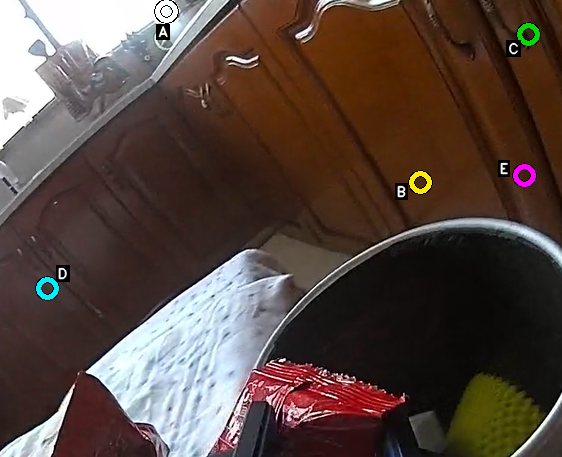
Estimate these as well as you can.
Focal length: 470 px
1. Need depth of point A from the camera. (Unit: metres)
Approximately 1.840 m.
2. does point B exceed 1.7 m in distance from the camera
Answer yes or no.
No.
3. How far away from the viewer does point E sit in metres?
Approximately 0.524 m.
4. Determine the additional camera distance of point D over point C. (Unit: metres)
Approximately 1.164 m.
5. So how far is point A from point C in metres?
Approximately 1.798 m.
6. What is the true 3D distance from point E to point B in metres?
Approximately 0.234 m.
